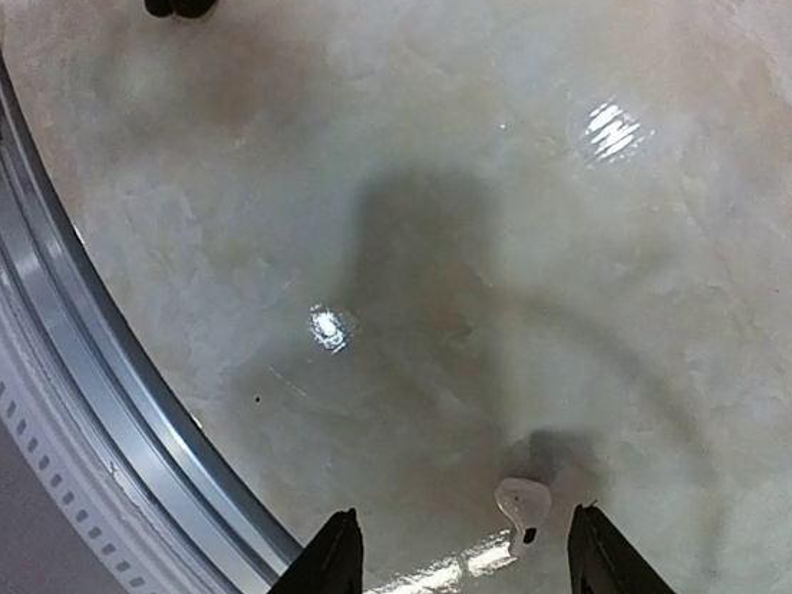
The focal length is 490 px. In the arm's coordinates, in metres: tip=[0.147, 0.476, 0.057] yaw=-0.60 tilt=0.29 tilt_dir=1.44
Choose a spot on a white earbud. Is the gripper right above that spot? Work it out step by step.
White earbud: pixel (522, 497)
Spot straight below the gripper: (485, 432)
Gap right in the image ≈ 0.011 m
Gap up in the image ≈ -0.022 m
Image right, in the arm's axes = (cos(yaw), sin(yaw)) = (cos(-0.60), sin(-0.60)) = (0.825, -0.565)
Image up, in the arm's axes = (-sin(yaw), cos(yaw)) = (0.565, 0.825)
Move = gap right · image right + gap up · image up = 0.011 · (0.825, -0.565) + (-0.022) · (0.565, 0.825) = (-0.003, -0.024) m
Goal = tip + move = (0.147, 0.476) + (-0.003, -0.024) = (0.144, 0.452) m
Length of the move = √((-0.003)² + (-0.024)²) = 0.024 m
Lined up (within 0.02 m)? 0.024 ≥ 0.02, so no
